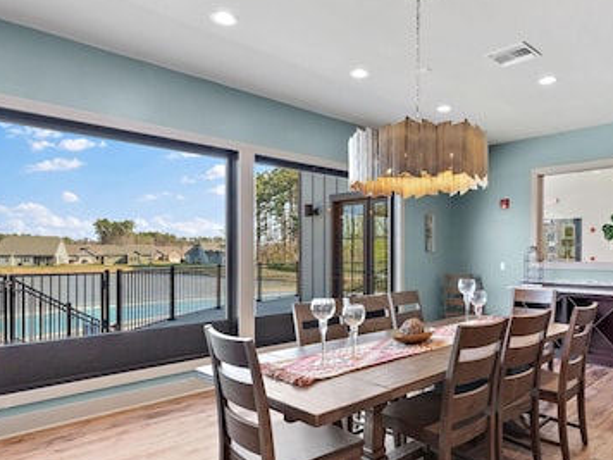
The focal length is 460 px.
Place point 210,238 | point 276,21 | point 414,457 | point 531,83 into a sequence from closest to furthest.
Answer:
point 414,457 → point 276,21 → point 531,83 → point 210,238

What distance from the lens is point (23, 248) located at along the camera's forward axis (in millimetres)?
4745

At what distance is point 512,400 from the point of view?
227 centimetres

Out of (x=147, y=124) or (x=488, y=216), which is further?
(x=488, y=216)

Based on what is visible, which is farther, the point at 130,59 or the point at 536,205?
the point at 536,205

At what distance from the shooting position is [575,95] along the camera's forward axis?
4173 mm

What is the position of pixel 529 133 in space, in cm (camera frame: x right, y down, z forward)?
(290, -125, 554)

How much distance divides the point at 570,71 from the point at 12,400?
4943mm

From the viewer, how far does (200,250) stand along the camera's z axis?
214 inches

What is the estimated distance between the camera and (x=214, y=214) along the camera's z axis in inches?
189

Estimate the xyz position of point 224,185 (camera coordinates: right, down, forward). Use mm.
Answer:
(-751, -428, 4653)

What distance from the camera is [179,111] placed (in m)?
4.25

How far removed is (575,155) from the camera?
5255mm

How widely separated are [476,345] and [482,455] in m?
1.06

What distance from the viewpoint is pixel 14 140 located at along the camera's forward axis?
191 inches

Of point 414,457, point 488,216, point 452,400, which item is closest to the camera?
point 452,400

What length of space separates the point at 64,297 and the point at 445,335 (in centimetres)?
391

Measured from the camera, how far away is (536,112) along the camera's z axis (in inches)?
187

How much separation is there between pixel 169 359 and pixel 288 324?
2.01 m

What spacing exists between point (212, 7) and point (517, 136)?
4289 mm

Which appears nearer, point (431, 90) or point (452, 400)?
point (452, 400)

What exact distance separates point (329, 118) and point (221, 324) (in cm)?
258

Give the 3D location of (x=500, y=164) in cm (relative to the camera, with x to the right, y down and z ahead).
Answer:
(274, -91, 606)
